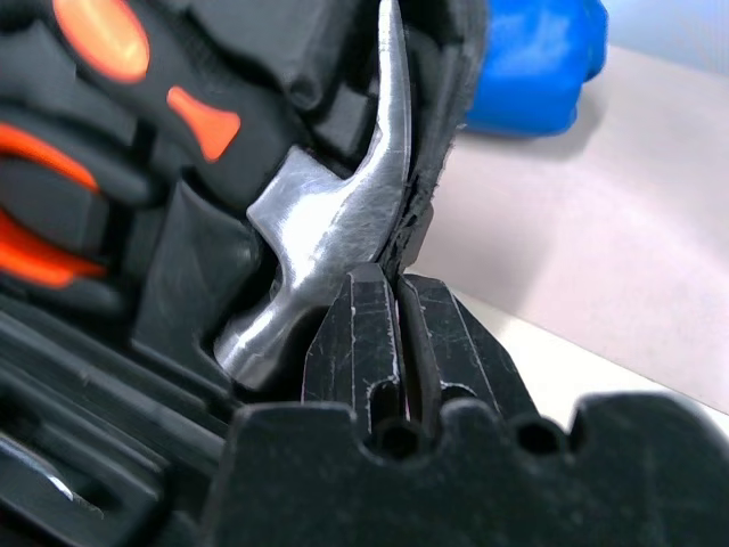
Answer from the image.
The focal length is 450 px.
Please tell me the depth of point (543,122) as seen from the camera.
approx. 0.253 meters
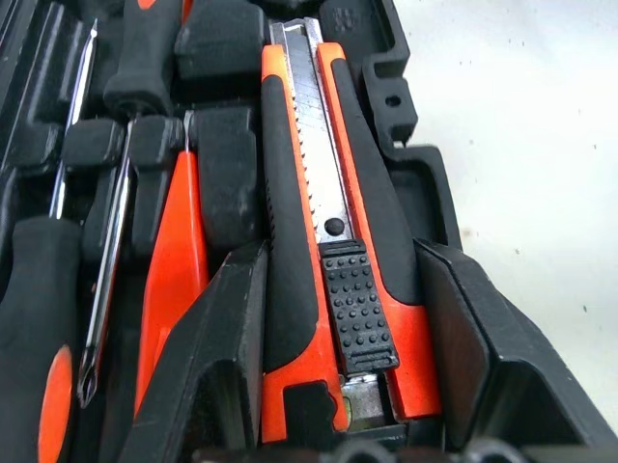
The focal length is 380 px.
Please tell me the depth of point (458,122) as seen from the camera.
approx. 0.138 meters
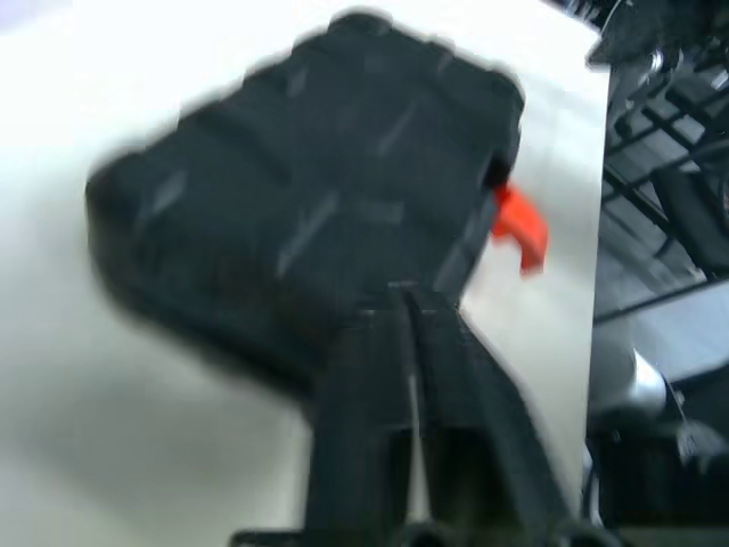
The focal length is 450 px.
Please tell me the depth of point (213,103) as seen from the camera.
approx. 0.181 meters
